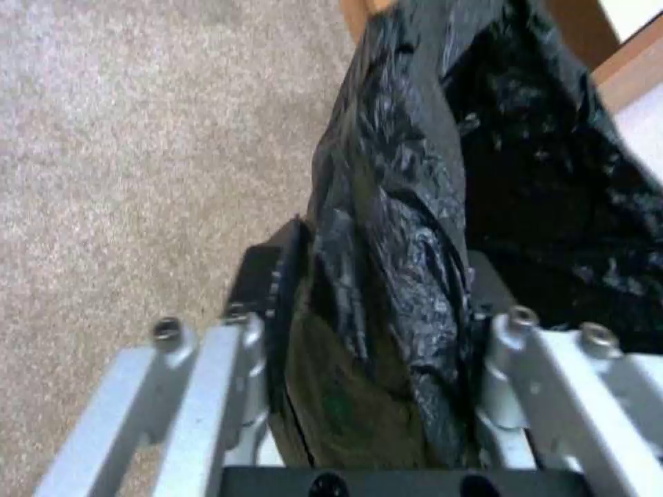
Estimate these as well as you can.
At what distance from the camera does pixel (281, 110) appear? 44.2 centimetres
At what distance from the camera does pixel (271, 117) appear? 43.2 centimetres
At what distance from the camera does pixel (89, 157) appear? 31.4 centimetres
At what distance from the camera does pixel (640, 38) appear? 30.3 centimetres
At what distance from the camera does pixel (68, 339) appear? 26.8 centimetres
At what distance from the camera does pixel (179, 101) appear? 37.3 centimetres
